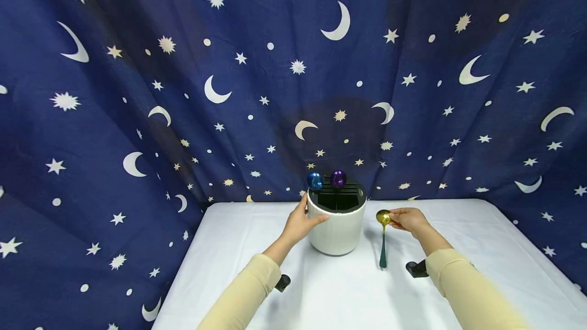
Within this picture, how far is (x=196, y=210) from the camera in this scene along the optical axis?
2.524 ft

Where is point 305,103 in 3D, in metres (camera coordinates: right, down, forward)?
(0.049, -0.163, 0.516)

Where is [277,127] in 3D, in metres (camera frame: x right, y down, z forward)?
(-0.021, -0.112, 0.588)

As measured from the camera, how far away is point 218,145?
2.077 feet

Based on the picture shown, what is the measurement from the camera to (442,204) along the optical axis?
28.67 inches

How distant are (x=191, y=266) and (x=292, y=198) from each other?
0.391 m

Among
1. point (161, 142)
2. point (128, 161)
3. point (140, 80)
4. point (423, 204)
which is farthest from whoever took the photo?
point (423, 204)

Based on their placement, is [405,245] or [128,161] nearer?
[128,161]

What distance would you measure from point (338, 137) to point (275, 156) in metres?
0.196

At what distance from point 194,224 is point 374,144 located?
0.642 meters

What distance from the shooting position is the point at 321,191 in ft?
1.796

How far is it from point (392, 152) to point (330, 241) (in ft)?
1.041

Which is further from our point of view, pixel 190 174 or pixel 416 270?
pixel 190 174

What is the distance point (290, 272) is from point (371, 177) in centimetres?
39.9

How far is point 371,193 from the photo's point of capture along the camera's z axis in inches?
29.38

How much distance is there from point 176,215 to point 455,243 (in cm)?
80.3

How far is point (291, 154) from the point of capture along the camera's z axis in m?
0.637

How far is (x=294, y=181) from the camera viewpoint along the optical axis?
2.362 feet

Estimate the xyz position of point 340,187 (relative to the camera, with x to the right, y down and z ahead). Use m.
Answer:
(0.138, 0.064, 0.536)

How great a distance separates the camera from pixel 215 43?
18.15 inches

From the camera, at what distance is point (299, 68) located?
1.509ft

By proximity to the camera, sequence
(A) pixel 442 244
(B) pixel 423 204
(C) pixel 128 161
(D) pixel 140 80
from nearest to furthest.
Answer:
(A) pixel 442 244
(C) pixel 128 161
(D) pixel 140 80
(B) pixel 423 204

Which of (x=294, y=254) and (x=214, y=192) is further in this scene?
(x=214, y=192)
